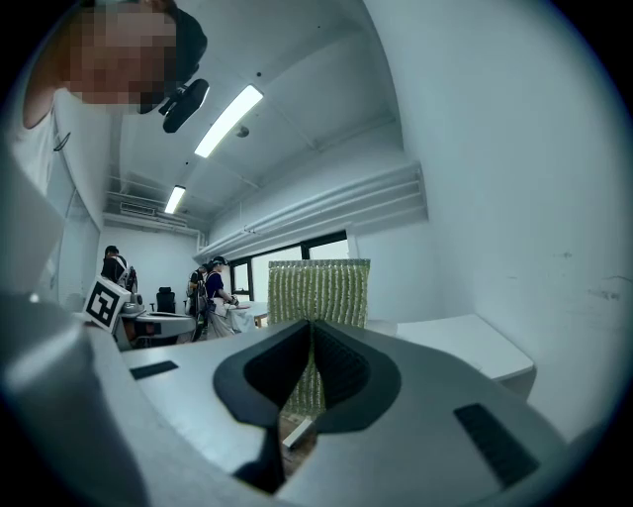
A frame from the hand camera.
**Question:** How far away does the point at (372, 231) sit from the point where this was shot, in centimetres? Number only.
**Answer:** 182.9

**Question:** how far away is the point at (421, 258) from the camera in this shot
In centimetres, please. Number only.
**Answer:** 148.9

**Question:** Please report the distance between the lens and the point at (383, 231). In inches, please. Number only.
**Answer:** 69.0

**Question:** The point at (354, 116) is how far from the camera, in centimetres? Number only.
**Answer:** 176.5

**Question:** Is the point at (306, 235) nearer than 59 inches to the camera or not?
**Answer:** No.

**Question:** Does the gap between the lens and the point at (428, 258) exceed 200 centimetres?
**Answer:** No.

